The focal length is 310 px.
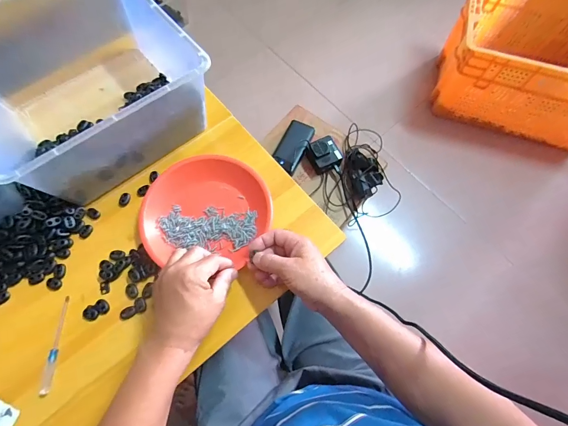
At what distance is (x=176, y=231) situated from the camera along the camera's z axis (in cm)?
47.7

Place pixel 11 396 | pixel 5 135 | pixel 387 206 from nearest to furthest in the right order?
pixel 11 396 → pixel 5 135 → pixel 387 206

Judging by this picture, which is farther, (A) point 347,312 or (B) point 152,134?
(B) point 152,134

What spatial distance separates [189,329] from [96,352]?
18.5 centimetres

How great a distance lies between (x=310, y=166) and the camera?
2.719ft

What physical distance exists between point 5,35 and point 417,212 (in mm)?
1376

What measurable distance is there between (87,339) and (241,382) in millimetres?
231

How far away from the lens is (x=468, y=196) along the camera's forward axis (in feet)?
4.875

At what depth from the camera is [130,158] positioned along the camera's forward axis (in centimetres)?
49.3

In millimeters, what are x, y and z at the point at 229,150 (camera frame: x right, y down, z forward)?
(-95, -109, 542)

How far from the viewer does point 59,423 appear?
1.831 feet

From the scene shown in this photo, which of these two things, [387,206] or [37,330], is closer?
[37,330]

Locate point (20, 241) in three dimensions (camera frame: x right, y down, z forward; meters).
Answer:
(-0.381, 0.041, 0.449)

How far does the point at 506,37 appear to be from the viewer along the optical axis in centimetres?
120.0

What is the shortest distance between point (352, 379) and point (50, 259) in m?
0.485

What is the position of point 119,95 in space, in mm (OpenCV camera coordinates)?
(-306, -219, 576)

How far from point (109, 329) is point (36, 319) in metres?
0.102

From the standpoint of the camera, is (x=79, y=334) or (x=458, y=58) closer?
(x=79, y=334)

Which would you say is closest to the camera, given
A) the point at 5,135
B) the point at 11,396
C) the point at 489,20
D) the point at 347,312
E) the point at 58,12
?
the point at 347,312

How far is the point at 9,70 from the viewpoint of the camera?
70.2 cm

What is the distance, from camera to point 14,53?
69.4 cm

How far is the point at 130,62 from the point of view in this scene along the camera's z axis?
0.601 metres

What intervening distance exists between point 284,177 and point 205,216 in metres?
0.141
